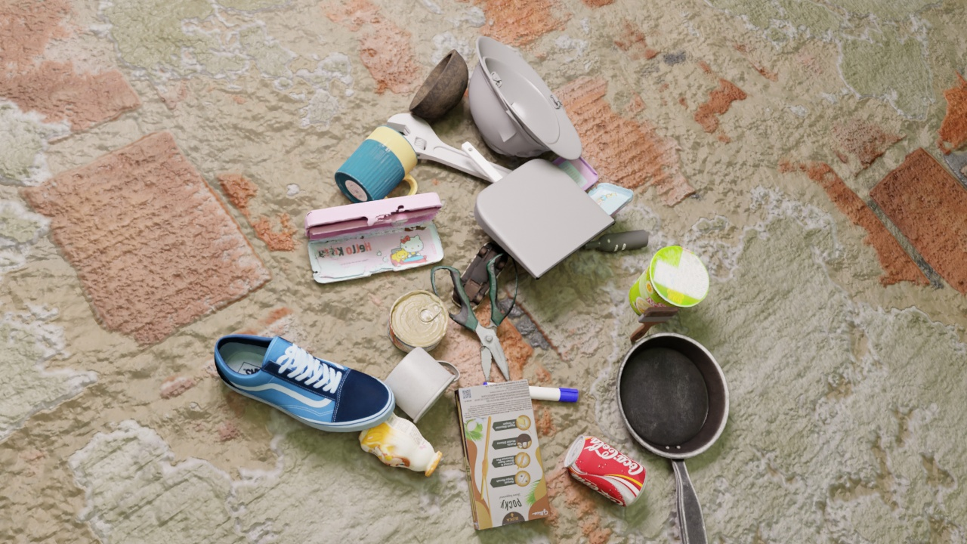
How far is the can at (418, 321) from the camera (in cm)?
100.4
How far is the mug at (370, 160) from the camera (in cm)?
106.5
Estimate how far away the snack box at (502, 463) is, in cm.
95.7
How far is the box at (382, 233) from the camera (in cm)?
102.1
